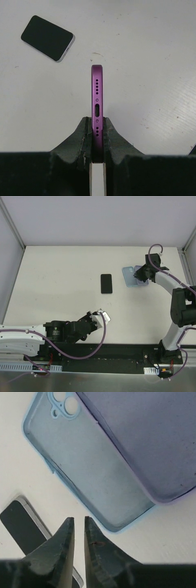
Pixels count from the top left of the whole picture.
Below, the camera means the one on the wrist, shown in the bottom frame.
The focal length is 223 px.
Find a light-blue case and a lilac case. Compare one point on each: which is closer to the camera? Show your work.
Light-blue case: pixel (90, 482), depth ≈ 21.7 cm
Lilac case: pixel (167, 430), depth ≈ 16.3 cm
Comparison: 16.3 < 21.7
Closer to the camera: lilac case
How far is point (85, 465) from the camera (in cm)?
21.3
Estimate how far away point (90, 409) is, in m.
0.185
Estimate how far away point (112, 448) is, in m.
0.180
